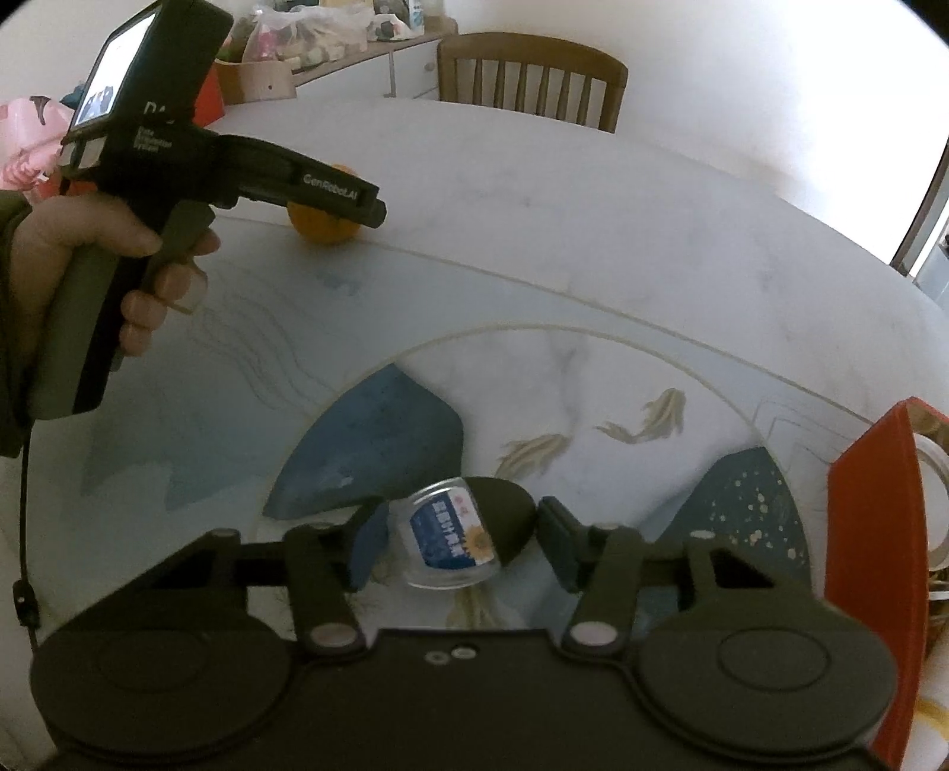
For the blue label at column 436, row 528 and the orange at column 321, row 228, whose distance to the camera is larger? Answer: orange
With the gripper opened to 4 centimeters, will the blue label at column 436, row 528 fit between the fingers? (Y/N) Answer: Y
